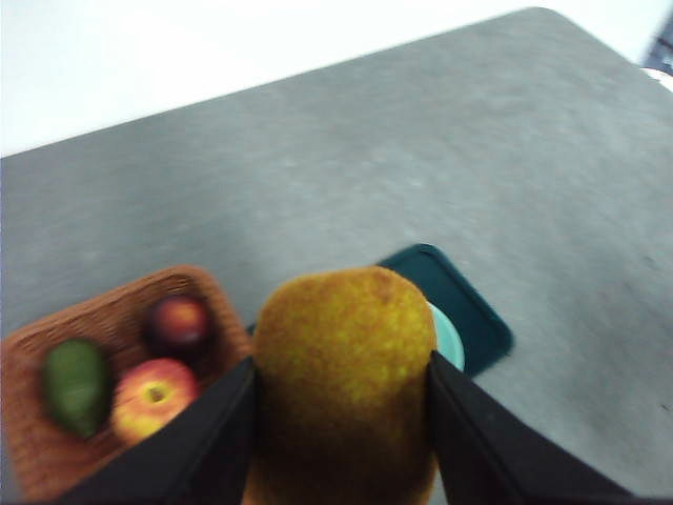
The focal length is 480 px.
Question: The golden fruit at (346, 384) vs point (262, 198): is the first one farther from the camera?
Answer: Nope

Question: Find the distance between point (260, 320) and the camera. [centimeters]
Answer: It's 12.3 centimetres away.

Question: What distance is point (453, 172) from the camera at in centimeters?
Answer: Its depth is about 67.8 centimetres.

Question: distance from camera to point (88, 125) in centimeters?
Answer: Somewhere near 63.8 centimetres.

